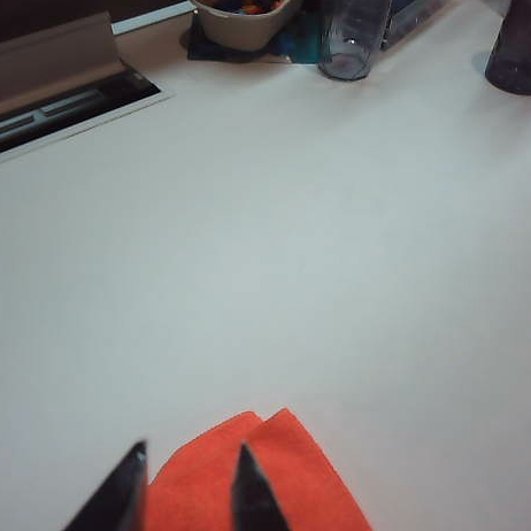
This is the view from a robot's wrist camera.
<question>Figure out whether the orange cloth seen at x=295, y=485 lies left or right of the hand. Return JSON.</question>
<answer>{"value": "right"}</answer>
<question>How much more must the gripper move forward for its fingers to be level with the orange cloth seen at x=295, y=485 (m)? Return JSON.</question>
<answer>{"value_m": 0.127}</answer>
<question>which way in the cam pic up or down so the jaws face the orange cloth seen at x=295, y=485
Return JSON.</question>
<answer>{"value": "down"}</answer>
